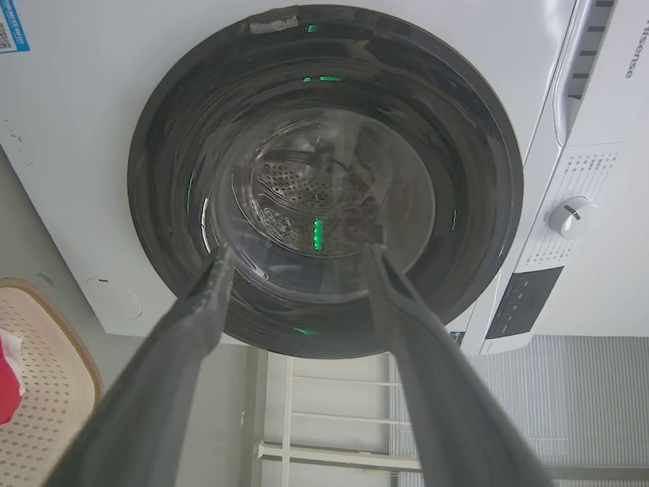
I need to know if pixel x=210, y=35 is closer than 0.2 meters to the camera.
no
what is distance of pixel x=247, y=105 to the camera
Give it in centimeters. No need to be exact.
approximately 37 centimeters
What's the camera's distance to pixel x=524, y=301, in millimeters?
approximately 584 millimeters
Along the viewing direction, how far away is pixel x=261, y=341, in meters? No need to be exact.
approximately 0.53 meters
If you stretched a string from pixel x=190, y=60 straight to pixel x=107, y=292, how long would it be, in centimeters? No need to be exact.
approximately 46 centimeters
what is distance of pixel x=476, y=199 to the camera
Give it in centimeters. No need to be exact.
approximately 40 centimeters
